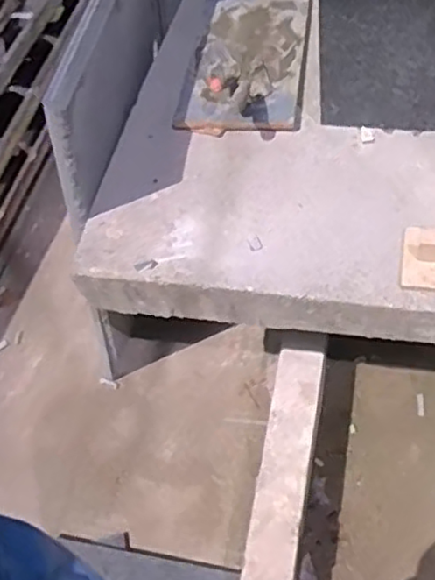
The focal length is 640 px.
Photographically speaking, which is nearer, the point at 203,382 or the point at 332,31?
the point at 332,31

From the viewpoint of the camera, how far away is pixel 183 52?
1.557m

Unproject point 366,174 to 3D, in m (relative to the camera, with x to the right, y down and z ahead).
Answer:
(0.300, -0.231, 1.263)

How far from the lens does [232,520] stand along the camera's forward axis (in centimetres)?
167.3

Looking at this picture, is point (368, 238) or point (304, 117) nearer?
point (368, 238)

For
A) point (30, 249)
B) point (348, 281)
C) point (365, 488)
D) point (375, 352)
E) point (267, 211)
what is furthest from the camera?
point (30, 249)

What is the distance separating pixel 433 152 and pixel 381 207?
192mm

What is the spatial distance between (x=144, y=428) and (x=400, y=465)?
0.726 meters

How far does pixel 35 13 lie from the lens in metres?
2.596

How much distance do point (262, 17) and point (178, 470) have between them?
1.213 m

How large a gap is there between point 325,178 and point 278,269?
23.5 cm

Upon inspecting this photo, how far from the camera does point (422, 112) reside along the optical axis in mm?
1268

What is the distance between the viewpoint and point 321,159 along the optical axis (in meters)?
1.299

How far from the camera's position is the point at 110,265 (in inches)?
48.55

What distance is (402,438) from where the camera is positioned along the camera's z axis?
5.706 feet

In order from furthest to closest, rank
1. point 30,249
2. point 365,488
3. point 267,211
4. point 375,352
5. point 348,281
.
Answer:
point 30,249, point 375,352, point 365,488, point 267,211, point 348,281

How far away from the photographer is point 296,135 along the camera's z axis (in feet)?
4.409

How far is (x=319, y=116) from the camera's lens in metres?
1.367

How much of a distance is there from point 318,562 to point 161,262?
878mm

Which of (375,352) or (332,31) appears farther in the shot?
(375,352)

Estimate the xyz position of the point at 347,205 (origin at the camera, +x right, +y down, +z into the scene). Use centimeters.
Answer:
(25.3, -16.4, 122.4)

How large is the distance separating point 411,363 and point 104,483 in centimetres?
93.3

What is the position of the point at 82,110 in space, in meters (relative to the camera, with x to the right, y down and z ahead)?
(-0.242, -0.327, 1.190)
